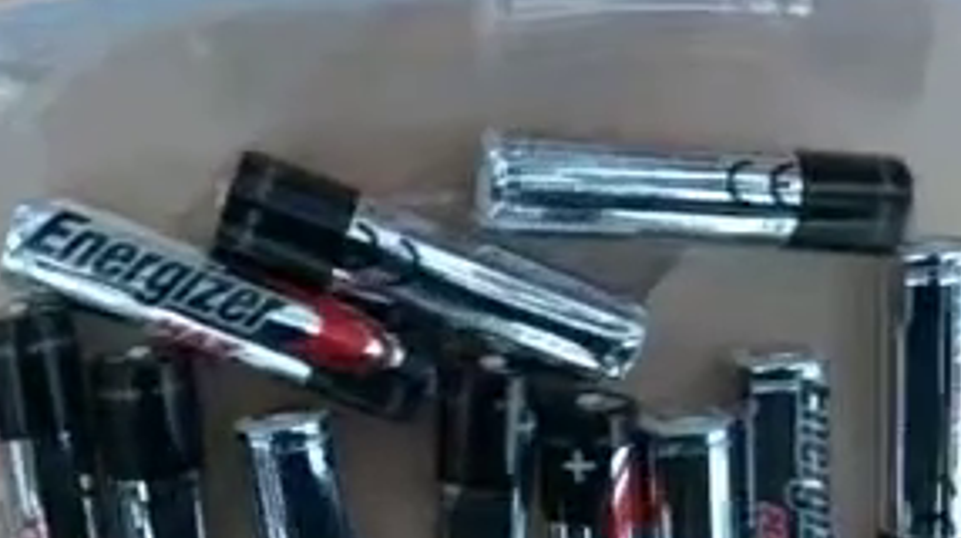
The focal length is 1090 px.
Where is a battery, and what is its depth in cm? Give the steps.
Position in the image: (784, 200)
Edges: (479, 181), (908, 206)
Size in pixels = sqrt((908 - 479)^2 + (206 - 181)^2) = 430 px
Real size: about 4.7 cm
Depth = focal length * real size / size in pixels = 1090 * 4.7 / 430 = 11.9 cm
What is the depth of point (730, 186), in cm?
11.7
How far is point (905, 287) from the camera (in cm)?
12.1
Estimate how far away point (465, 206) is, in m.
0.12
